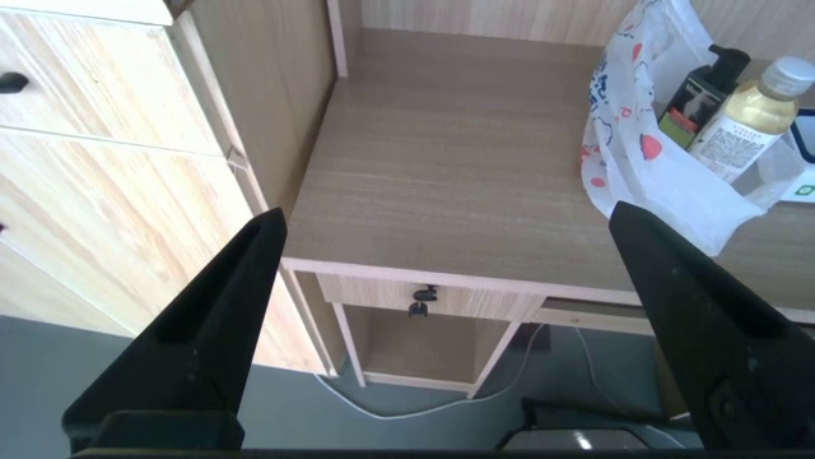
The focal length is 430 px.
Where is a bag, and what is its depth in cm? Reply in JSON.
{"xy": [641, 171], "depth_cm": 46.1}
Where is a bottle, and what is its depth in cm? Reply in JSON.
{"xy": [754, 119], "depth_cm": 42.1}
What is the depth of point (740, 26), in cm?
65.2
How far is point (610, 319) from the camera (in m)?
0.55
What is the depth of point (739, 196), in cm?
40.8
